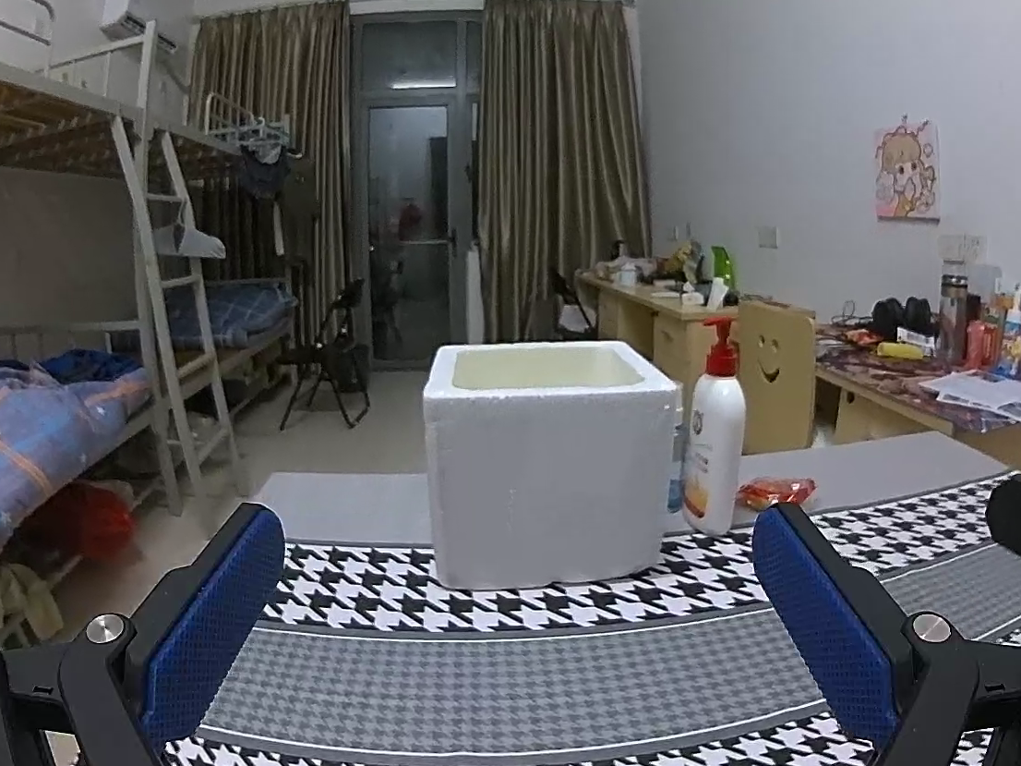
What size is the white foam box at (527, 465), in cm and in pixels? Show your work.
Actual size ≈ 17.3 cm
Edge pixels: (428, 468), (670, 461)
Apparent size = √((670 - 428)² + (468 - 461)²) = 242 px
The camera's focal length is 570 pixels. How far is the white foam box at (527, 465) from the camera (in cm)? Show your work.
Distance = focal length · actual size / apparent size = 570 · 17.3 / 242 = 40.7 cm
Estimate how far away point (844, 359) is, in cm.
114.2
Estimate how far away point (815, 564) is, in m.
0.085
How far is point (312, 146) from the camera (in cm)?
359.5
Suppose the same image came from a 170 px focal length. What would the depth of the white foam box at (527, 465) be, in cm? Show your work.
Distance = focal length · actual size / apparent size = 170 · 17.3 / 242 = 12.2 cm
